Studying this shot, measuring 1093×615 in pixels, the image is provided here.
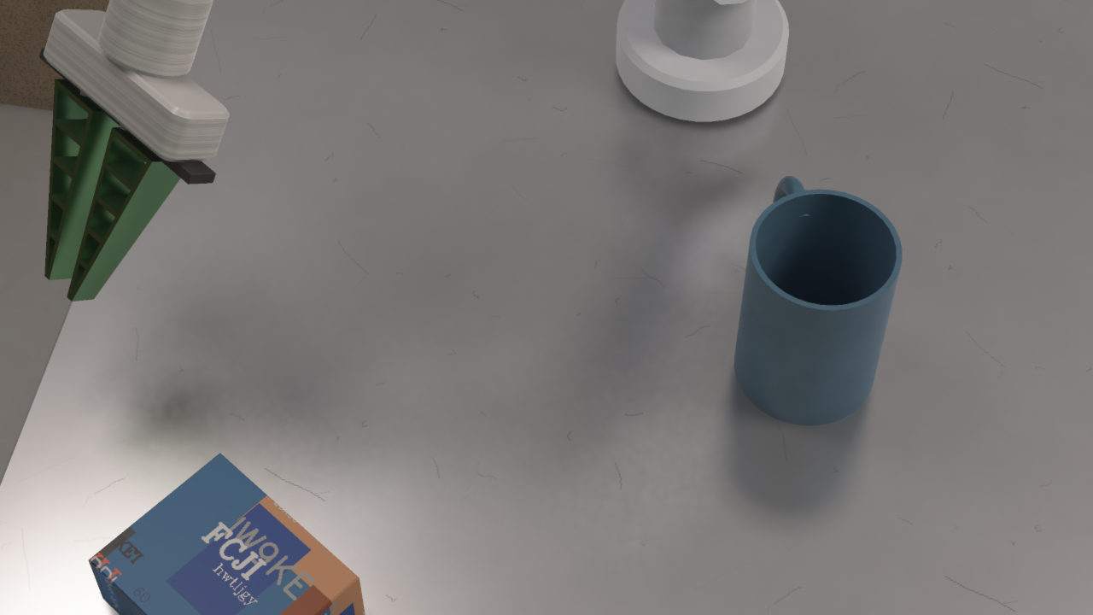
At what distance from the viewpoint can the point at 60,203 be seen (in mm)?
1033

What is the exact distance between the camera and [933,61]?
125.2 centimetres

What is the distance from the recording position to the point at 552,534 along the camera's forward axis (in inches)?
41.66

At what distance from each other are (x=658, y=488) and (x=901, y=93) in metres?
0.319

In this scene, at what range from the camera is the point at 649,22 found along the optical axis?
4.013 feet

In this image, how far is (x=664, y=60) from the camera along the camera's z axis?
1205mm

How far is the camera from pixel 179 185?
1194 mm

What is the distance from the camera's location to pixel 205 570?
99.8cm

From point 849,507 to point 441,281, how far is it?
264mm

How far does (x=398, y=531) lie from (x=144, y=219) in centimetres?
20.8

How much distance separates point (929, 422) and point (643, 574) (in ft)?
0.599

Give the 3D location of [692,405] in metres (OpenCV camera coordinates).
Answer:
(0.080, 0.053, 1.105)

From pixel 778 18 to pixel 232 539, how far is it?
46.7 centimetres

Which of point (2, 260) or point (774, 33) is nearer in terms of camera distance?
point (774, 33)

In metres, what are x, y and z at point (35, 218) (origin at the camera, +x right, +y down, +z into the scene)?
(-0.550, -0.096, 2.185)

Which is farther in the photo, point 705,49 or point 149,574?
point 705,49

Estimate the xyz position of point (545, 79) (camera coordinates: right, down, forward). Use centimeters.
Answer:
(-0.1, -13.9, 124.3)

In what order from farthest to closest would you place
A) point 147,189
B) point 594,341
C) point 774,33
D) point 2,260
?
point 2,260 > point 774,33 > point 594,341 > point 147,189

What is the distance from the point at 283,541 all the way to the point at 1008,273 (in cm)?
44.2

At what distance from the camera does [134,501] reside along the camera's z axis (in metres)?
1.069

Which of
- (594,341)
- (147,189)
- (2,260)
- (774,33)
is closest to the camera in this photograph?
(147,189)

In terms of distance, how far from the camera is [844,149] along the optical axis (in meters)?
1.211

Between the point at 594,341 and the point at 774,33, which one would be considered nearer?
the point at 594,341
